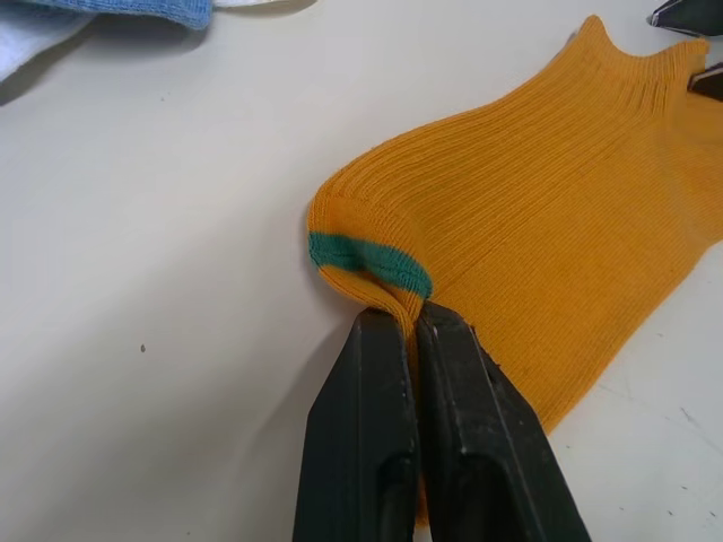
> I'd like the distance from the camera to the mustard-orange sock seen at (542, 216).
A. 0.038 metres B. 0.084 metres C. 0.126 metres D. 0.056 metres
C.
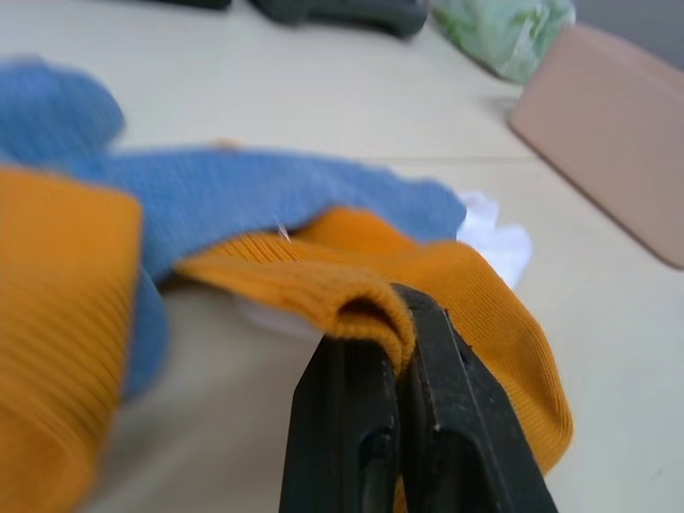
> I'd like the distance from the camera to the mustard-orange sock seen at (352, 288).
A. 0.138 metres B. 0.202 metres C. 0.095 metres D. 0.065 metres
D.
